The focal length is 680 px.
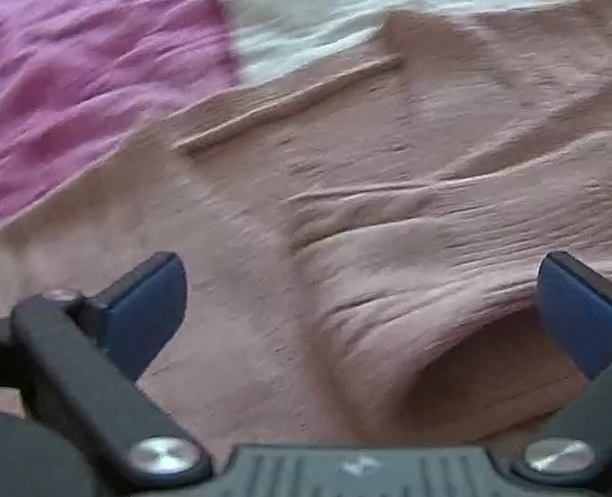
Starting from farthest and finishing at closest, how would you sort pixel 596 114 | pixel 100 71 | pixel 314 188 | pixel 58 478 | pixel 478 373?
pixel 100 71 > pixel 314 188 > pixel 596 114 > pixel 478 373 > pixel 58 478

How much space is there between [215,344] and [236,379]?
0.02 meters

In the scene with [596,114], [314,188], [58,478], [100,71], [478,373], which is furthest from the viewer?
[100,71]

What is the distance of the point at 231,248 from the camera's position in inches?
11.71

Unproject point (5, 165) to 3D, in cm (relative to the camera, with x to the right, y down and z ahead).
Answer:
(-18.6, -4.3, 38.7)

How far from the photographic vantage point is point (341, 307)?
9.36 inches

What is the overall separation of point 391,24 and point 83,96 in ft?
0.68

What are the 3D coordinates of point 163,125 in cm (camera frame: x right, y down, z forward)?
(-7.7, -6.4, 35.4)

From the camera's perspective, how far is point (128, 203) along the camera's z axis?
1.095 ft

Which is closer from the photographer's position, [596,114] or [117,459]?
[117,459]

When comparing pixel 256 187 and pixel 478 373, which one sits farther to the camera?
pixel 256 187

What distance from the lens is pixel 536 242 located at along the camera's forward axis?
241 mm

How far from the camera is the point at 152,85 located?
1.338 feet

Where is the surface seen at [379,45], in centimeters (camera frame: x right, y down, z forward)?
(4.0, -10.9, 35.2)

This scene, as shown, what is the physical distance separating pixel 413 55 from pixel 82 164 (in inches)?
7.69

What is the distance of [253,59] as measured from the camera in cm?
39.2

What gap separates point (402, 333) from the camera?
0.21 meters

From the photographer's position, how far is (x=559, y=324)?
0.13 meters

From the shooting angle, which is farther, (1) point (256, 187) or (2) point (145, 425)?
(1) point (256, 187)

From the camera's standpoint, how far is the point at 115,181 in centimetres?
34.1

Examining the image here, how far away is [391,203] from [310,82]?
0.12m

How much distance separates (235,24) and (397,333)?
0.28 metres

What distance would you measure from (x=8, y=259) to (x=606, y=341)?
301 millimetres
